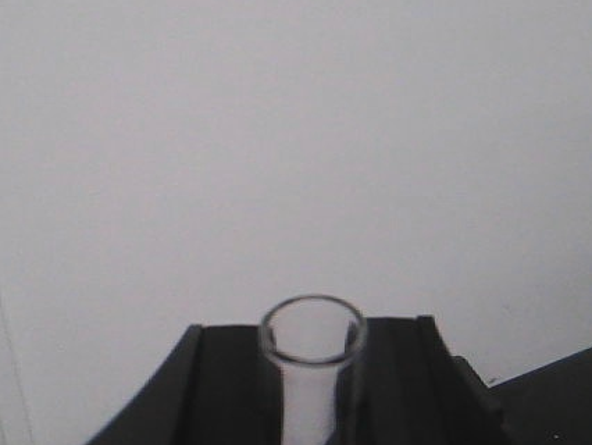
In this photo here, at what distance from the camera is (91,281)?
74.8 centimetres

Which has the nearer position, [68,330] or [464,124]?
[68,330]

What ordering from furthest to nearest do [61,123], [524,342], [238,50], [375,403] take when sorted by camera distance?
[524,342]
[238,50]
[61,123]
[375,403]

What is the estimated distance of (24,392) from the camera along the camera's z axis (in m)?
0.736

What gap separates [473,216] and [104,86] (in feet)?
1.708

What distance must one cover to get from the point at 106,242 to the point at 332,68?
335 mm

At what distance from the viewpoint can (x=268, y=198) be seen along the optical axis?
820 mm

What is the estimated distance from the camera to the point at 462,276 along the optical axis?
957mm

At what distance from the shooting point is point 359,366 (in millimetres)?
101

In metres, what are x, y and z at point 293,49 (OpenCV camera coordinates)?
(-0.002, -0.204, 0.800)

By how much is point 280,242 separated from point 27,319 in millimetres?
293

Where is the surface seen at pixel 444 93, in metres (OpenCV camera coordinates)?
(0.196, -0.170, 0.896)

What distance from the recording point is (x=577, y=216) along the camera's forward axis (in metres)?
1.032

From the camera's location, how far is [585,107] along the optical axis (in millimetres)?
1002

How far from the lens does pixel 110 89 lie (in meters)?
0.724

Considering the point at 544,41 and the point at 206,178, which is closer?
the point at 206,178

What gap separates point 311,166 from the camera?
2.743ft

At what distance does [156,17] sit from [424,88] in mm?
355

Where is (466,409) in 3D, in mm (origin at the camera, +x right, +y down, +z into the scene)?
(23, 25, 93)

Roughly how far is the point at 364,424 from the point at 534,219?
965mm

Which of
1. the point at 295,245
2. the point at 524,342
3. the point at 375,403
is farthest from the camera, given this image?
the point at 524,342

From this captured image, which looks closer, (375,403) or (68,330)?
(375,403)

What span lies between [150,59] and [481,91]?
44.8 cm
